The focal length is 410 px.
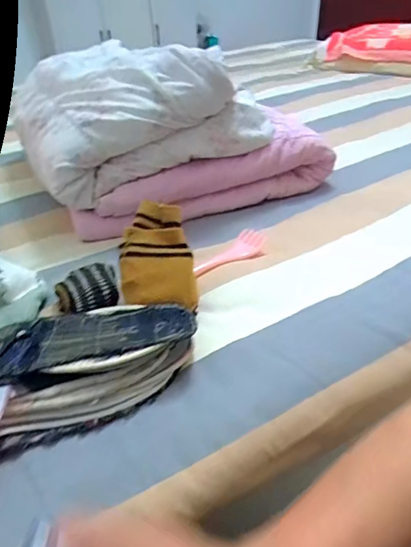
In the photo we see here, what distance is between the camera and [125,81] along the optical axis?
1.834ft

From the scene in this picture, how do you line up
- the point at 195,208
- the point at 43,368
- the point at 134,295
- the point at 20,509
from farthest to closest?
1. the point at 195,208
2. the point at 134,295
3. the point at 43,368
4. the point at 20,509

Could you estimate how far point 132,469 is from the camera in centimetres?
30.8

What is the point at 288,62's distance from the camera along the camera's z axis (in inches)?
64.80

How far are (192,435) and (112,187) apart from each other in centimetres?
36.3

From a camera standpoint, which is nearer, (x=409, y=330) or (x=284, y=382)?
(x=284, y=382)

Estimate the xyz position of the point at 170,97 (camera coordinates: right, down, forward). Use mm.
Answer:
(-46, -232, 544)

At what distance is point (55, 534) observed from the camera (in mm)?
122

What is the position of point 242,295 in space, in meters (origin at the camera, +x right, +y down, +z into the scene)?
(0.042, 0.025, 0.462)

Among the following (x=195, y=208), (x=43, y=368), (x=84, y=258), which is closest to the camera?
(x=43, y=368)

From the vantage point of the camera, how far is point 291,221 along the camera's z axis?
0.563 meters

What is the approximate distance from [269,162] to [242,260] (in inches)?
7.62

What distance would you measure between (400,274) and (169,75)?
38.9 cm

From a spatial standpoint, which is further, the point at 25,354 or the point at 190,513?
the point at 25,354

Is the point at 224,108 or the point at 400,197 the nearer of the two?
the point at 224,108

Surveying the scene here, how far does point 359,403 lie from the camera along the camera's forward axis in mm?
383

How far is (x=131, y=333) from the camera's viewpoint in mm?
363

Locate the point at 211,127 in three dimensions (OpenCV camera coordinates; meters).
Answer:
(0.008, -0.202, 0.568)

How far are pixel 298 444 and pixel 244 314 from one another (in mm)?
145

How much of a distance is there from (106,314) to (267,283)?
0.200 meters

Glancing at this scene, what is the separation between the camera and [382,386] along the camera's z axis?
1.291ft

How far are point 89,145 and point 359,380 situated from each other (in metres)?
0.423

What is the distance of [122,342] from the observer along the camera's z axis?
352 mm
